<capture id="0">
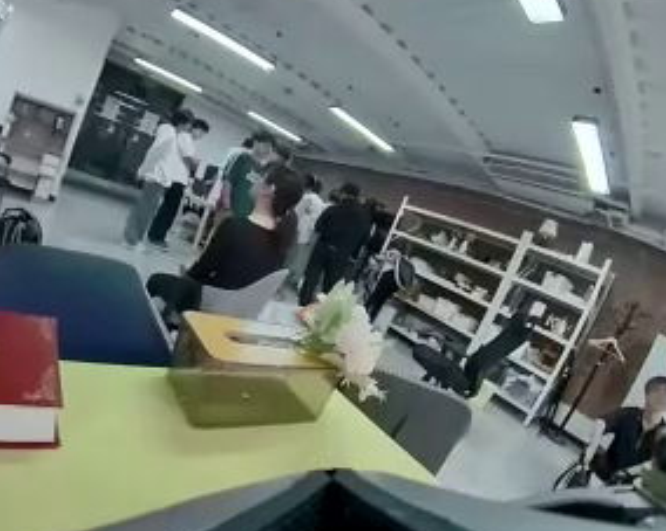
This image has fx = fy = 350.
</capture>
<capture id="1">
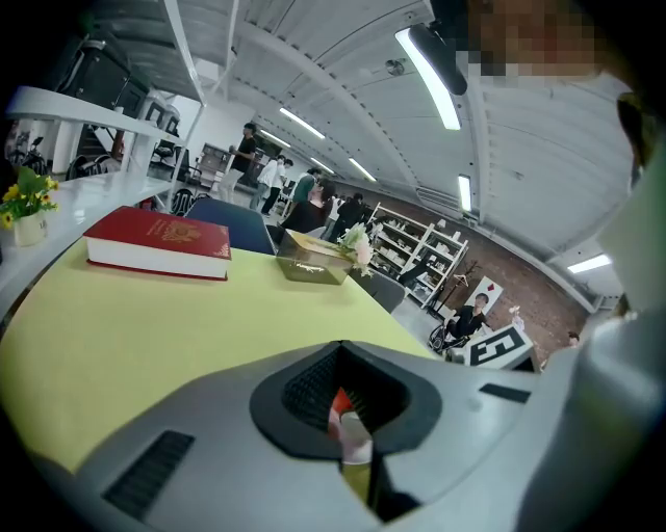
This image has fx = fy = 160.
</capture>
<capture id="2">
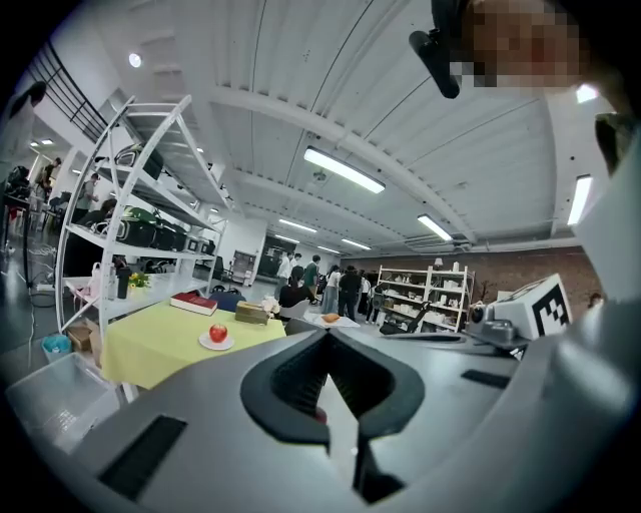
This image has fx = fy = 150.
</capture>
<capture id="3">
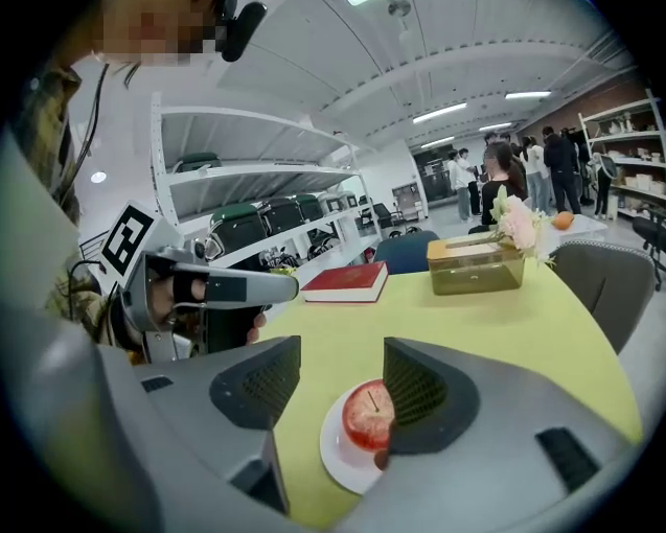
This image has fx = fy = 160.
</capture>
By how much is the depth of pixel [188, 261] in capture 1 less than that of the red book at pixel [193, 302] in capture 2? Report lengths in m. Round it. 0.5 m
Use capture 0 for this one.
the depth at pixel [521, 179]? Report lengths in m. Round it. 4.0 m
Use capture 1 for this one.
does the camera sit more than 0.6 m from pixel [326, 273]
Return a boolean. false
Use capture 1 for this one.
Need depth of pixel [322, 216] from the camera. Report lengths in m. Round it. 1.4 m
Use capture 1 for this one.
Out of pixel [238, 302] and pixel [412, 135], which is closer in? pixel [238, 302]
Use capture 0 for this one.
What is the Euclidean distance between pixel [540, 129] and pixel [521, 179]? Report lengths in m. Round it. 0.8 m
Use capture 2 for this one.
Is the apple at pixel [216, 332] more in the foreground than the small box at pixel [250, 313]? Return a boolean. true
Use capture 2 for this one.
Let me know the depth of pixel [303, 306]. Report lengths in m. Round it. 2.0 m
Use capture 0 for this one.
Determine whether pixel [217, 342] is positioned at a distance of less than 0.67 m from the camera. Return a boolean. true
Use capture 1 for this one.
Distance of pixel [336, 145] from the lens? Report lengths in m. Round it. 3.9 m
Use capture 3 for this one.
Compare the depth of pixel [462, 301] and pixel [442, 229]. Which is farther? pixel [442, 229]
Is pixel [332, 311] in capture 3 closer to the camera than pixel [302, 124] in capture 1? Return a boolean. true
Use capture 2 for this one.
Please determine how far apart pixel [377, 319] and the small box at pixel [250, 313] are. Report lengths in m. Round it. 4.3 m
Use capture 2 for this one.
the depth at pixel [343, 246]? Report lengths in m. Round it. 5.5 m
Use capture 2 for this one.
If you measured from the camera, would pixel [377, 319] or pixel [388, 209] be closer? pixel [388, 209]
